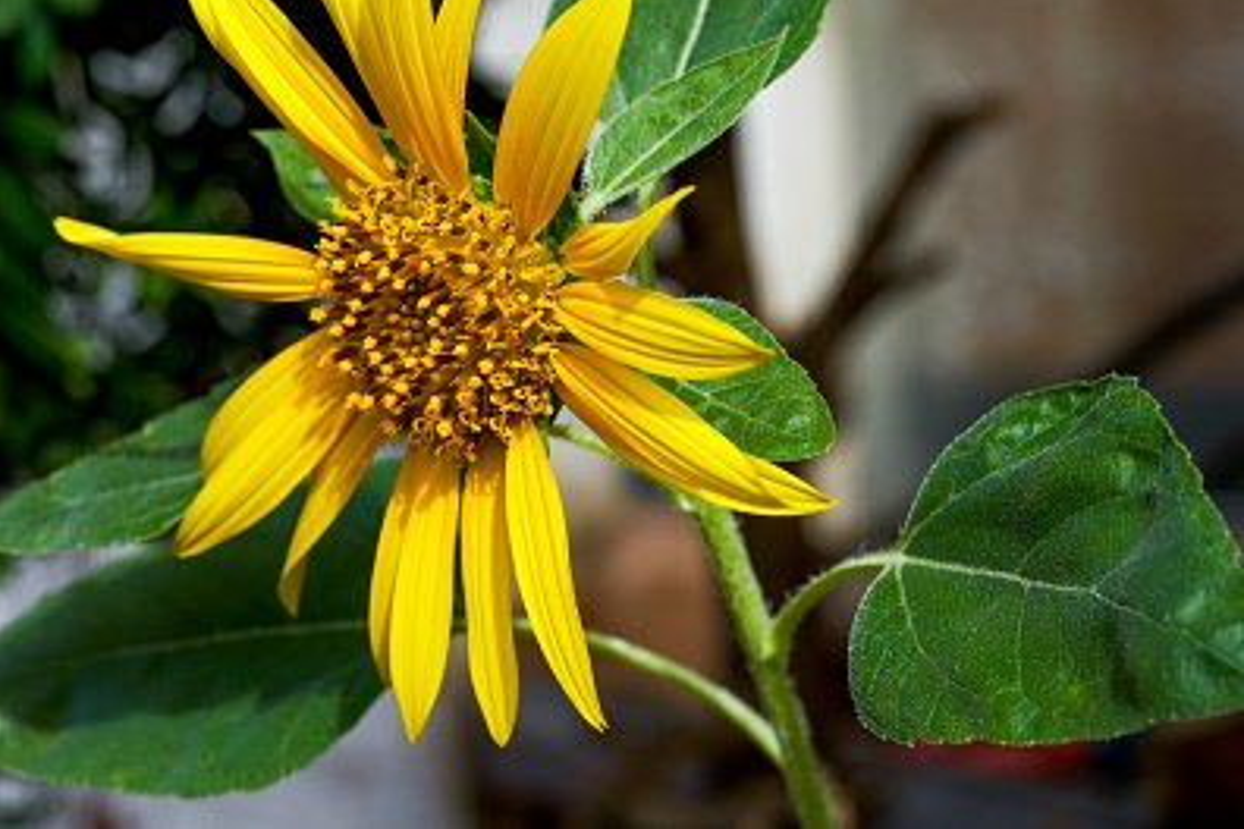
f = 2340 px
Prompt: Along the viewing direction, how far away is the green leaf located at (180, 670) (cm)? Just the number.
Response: 31.2

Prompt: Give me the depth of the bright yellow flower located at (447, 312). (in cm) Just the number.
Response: 26.4

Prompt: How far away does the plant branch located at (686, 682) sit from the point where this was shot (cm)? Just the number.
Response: 28.6

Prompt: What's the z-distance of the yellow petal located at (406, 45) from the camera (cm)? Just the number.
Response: 24.8

